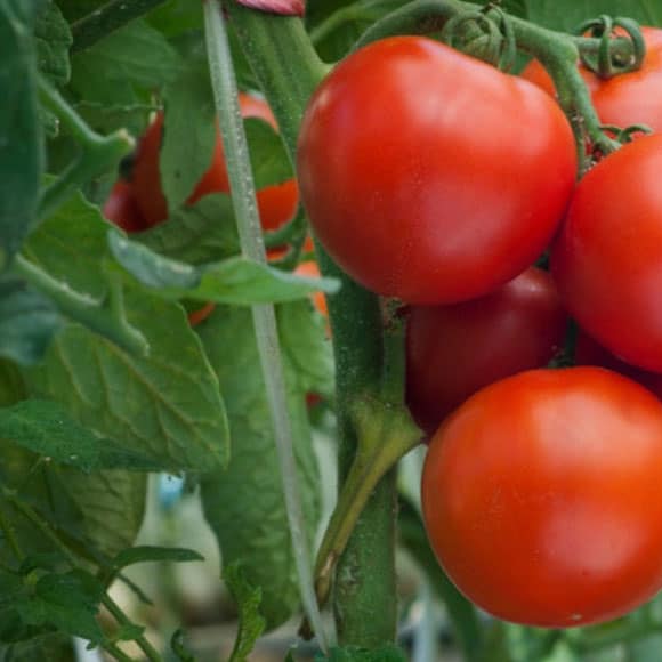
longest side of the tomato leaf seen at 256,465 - 10.7cm
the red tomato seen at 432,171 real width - 7.3cm
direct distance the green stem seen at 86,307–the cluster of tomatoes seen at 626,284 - 15.8cm
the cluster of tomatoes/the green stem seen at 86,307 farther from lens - the cluster of tomatoes
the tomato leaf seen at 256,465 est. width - 3.8cm
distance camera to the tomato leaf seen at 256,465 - 71.8cm
